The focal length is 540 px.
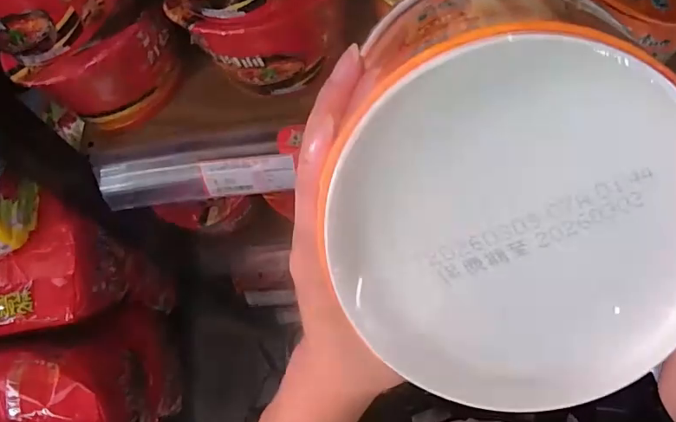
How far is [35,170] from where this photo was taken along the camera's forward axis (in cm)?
37.8

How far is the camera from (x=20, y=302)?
0.40m

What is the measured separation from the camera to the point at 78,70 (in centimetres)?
32.2

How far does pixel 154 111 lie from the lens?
41.4 cm

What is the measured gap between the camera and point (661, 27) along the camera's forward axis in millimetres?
300

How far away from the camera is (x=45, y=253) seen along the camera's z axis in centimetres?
40.5

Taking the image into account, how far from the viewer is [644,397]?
28.8 cm

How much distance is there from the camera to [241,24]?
0.30 meters
